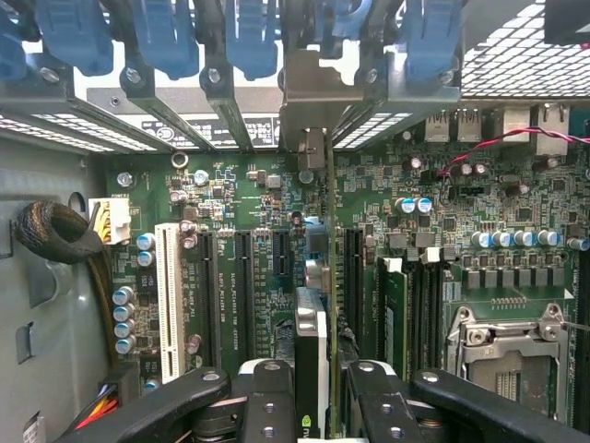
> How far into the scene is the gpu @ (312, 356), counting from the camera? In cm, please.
12.0 cm
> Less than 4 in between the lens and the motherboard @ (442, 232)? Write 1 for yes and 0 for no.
0
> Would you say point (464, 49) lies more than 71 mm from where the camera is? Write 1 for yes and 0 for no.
1
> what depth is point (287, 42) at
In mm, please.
92 mm
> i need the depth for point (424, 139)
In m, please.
0.193 m
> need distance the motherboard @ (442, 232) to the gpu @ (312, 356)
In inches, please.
5.0 in
